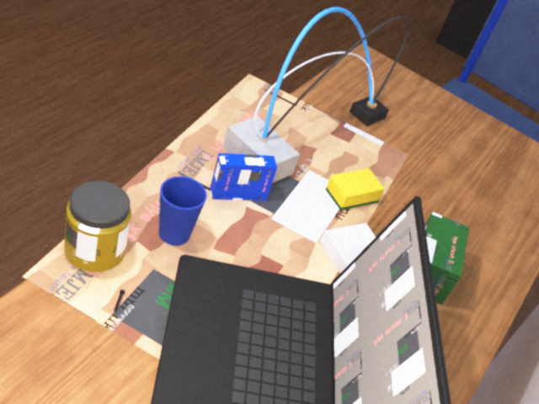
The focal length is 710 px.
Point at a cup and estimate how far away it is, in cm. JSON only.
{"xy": [178, 218], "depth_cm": 104.2}
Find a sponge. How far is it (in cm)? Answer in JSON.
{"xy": [354, 188], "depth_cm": 123.8}
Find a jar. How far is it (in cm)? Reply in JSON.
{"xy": [97, 226], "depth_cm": 95.6}
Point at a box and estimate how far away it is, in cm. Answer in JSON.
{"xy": [445, 252], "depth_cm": 112.2}
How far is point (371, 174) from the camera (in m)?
1.28
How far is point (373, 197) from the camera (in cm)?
126.3
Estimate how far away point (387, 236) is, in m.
0.99
